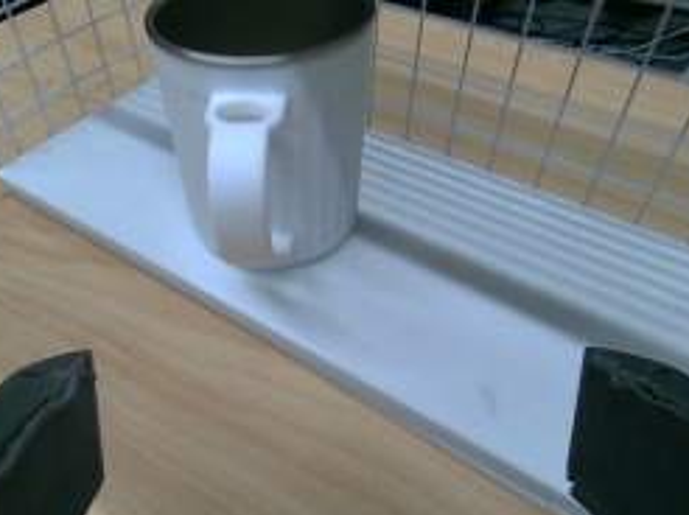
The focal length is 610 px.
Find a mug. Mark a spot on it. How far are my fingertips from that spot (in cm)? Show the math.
Where the fingertips would meet: pixel (329, 382), depth: about 11.2 cm
Mug: pixel (264, 62), depth: about 20.2 cm
Ahead = object depth - fingertip depth = 20.2 - 11.2 = 9.0 cm
Right of the fingertips: about -1.4 cm
Down from the fingertips: about -10.0 cm
Straight-line distance = sqrt(ahead^2 + right^2 + down^2) = sqrt(9.0^2 + (-1.4)^2 + (-10.0)^2) = 13.5 cm
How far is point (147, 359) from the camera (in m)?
0.271
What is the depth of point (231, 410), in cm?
25.3
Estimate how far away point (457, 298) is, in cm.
26.8
